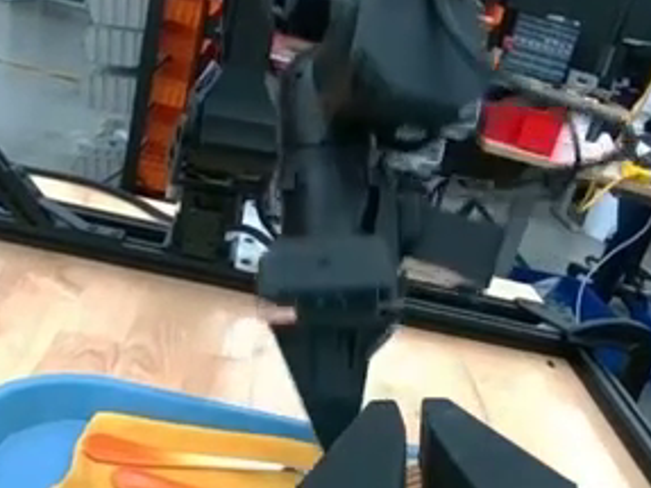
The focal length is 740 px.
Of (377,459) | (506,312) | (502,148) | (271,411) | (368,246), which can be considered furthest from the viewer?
(502,148)

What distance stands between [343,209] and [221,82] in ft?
0.896

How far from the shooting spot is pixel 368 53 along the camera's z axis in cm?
29.9

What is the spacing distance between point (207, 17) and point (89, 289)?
2.115 metres

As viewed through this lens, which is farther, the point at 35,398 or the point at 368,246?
the point at 35,398

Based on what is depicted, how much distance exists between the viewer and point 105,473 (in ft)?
1.250

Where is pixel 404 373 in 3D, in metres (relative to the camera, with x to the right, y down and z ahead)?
(0.066, 0.107, 0.599)

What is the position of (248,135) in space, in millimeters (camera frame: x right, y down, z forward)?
(-62, -87, 604)

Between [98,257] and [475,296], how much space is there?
14.55 inches

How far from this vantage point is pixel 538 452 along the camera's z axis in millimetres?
531

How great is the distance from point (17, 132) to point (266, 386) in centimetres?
309.8

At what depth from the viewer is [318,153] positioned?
0.366 metres

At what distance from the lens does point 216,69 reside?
59.8cm

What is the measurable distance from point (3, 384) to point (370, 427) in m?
0.382

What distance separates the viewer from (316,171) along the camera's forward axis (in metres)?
0.365

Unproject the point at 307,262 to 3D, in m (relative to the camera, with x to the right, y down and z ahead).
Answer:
(-0.007, 0.008, 0.298)

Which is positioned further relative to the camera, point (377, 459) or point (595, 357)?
point (595, 357)

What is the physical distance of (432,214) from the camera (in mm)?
374

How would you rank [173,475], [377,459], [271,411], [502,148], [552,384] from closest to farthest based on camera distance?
1. [377,459]
2. [173,475]
3. [271,411]
4. [552,384]
5. [502,148]

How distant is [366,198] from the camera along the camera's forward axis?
0.369 meters

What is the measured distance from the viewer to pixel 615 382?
2.101 feet

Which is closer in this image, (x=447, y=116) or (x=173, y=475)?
(x=447, y=116)

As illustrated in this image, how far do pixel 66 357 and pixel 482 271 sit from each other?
296mm
